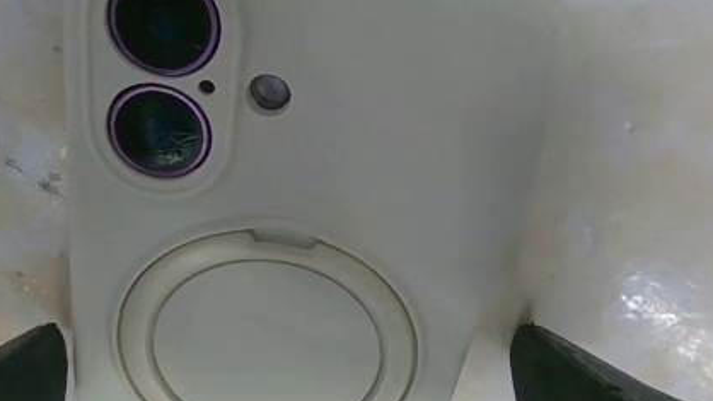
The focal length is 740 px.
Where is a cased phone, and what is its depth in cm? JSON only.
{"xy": [311, 55], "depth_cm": 11.3}
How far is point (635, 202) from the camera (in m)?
0.132
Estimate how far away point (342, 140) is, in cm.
12.0
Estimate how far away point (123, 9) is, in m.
0.110
